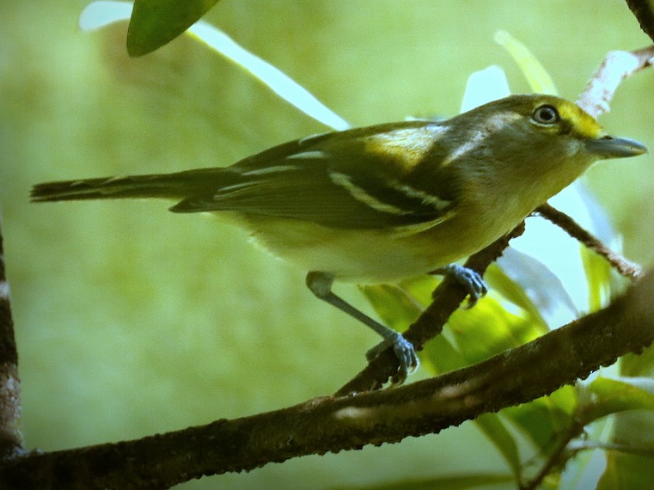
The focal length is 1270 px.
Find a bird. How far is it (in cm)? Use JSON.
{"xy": [386, 192], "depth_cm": 27.8}
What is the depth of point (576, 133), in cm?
27.2
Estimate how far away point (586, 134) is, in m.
0.272
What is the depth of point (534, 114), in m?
0.280
